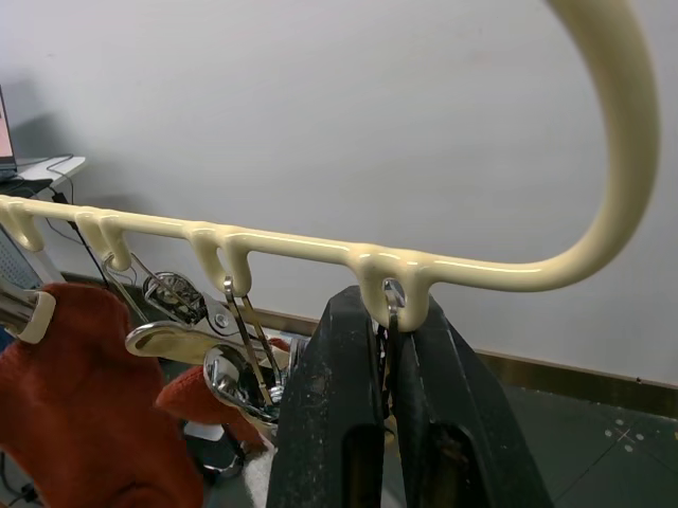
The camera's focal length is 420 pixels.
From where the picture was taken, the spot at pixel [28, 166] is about 982 mm away.
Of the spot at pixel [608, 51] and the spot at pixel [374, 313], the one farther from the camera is the spot at pixel [374, 313].
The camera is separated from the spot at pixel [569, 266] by 65 mm.
